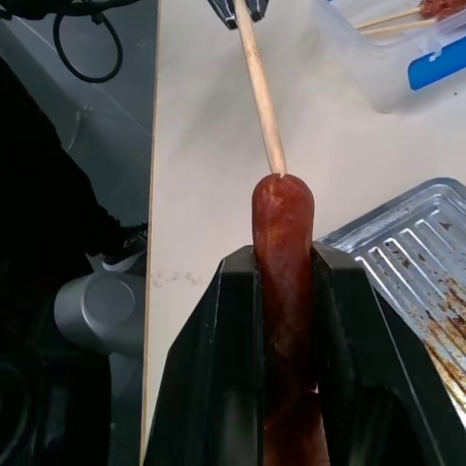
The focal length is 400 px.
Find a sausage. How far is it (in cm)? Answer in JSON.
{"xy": [282, 200], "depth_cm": 8.8}
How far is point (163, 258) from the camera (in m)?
0.29
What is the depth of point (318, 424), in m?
0.08
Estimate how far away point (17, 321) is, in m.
0.40
